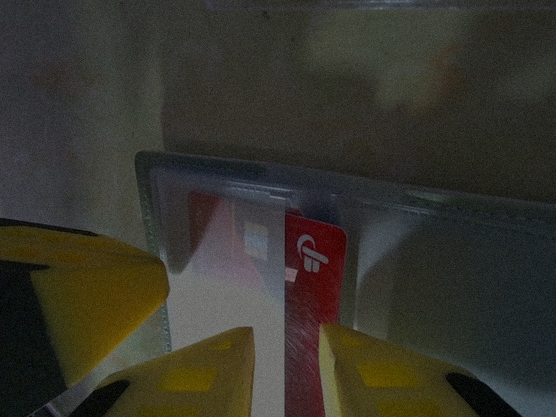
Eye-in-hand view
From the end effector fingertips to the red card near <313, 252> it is 3 cm.
